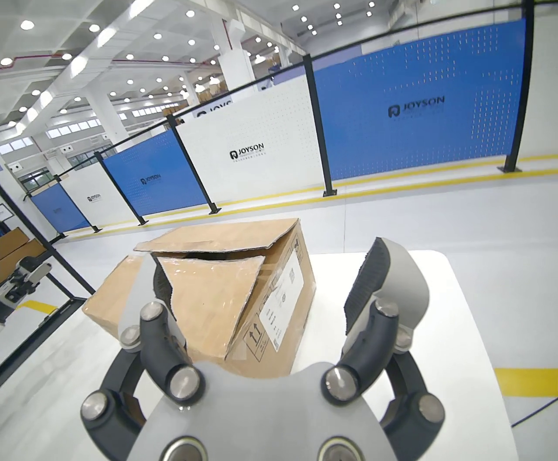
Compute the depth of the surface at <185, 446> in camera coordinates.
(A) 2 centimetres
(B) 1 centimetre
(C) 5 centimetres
C
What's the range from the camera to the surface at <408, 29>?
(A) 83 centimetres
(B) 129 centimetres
B
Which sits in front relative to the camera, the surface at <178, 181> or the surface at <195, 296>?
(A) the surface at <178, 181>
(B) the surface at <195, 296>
B
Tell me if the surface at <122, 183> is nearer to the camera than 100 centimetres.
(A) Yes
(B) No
B
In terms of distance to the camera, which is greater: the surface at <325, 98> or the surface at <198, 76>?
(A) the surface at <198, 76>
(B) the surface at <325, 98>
A
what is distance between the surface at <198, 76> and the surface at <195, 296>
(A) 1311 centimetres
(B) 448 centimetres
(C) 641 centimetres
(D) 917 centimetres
C
